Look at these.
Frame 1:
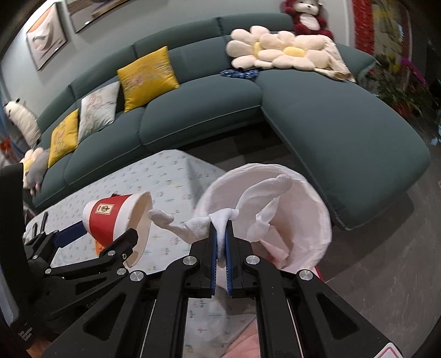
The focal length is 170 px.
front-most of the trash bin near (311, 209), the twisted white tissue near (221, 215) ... twisted white tissue
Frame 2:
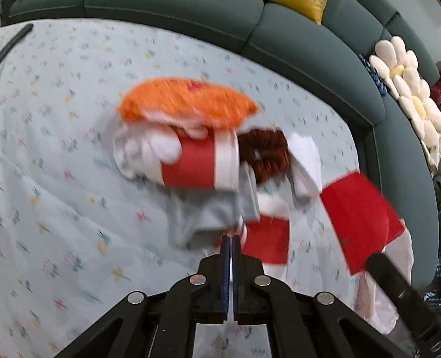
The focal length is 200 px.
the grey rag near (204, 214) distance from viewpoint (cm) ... 18.1
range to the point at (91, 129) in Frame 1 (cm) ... 93.1
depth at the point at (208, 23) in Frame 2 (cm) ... 53.3
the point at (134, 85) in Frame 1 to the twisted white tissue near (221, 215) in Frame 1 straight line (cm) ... 123.9
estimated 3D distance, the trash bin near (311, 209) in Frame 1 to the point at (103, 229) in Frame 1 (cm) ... 34.1
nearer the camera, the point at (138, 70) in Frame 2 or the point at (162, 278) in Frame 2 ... point at (162, 278) in Frame 2
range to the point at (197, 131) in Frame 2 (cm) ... 16.9
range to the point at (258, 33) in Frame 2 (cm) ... 55.1
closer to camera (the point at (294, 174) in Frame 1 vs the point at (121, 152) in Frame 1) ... point at (294, 174) in Frame 1
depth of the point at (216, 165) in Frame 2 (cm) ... 17.3
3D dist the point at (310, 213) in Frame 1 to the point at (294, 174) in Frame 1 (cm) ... 8.8
